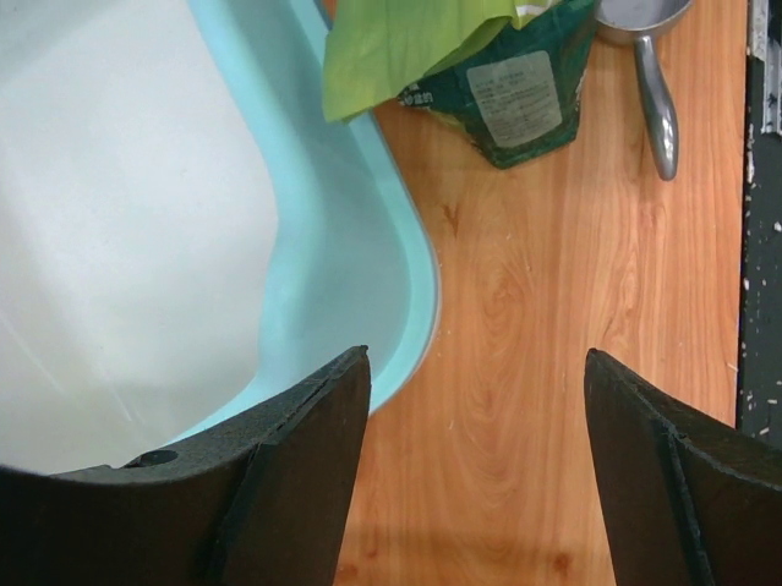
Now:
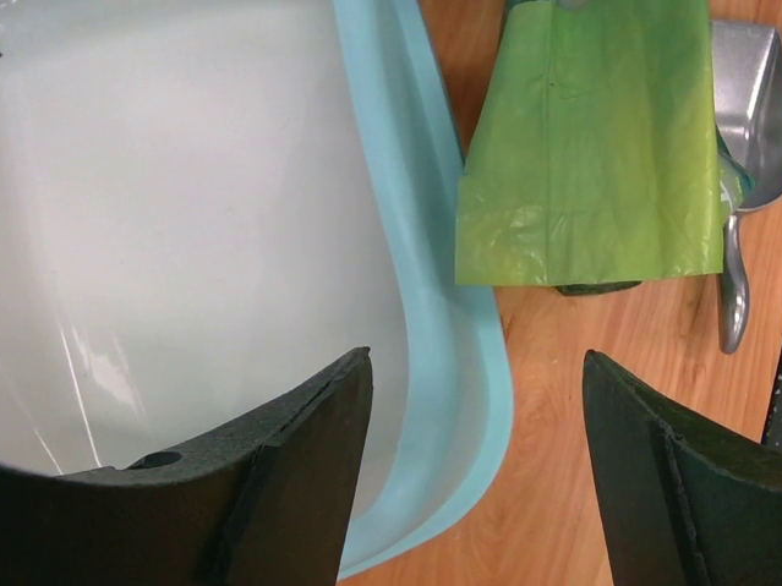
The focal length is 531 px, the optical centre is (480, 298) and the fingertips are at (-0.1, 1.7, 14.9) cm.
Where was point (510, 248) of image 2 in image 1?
[361, 76]
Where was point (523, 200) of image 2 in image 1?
[366, 31]
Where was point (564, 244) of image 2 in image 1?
[402, 56]
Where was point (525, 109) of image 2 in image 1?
out of view
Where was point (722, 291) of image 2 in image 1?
[647, 119]
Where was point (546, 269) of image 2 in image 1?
[388, 81]
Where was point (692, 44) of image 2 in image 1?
out of view
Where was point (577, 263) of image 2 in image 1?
[408, 65]
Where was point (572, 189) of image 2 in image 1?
[406, 7]
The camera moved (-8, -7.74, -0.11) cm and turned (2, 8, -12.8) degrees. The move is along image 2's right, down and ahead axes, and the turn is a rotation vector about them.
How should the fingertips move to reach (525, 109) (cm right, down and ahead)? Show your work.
In image 1: out of view, so can't triangulate
Depth ≈ 21.9 cm
Right of the camera = (x - centre x) · depth / focal length = (525 - 480) · 21.9 / 531 = 1.9 cm
Down from the camera = (y - centre y) · depth / focal length = (109 - 298) · 21.9 / 531 = -7.8 cm
Offset = (right, down, depth) - fingertips = (1.9, -7.8, 21.9) - (-0.1, 1.7, 14.9) = (2.0, -9.5, 7.0) cm
Between the fingers? no
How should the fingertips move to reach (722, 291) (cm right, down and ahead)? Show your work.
In image 1: (647, 119)
Lens distortion: small
With the camera's turn undone = (647, 119) rotated by (-2, -8, 12.8) degrees = (599, 177)
Shift in x = 599 - 722 = -123 px
Pixels from centre = 599 - 480 = 119 px
Depth = (focal length · move right - pixels from centre · move ahead) / shift = (531 · (-8) - 119 · (-0.11)) / (-123) = (-4248 - (-13.09)) / (-123) = -4234.91 / (-123) = 34.4 cm
Right of the camera = (x - centre x) · depth / focal length = (722 - 480) · 34.4 / 531 = 15.7 cm
Down from the camera = (y - centre y) · depth / focal length = (291 - 298) · 34.4 / 531 = -0.5 cm
Offset = (right, down, depth) - fingertips = (15.7, -0.5, 34.4) - (-0.1, 1.7, 14.9) = (15.8, -2.2, 19.5) cm
Between the fingers? no
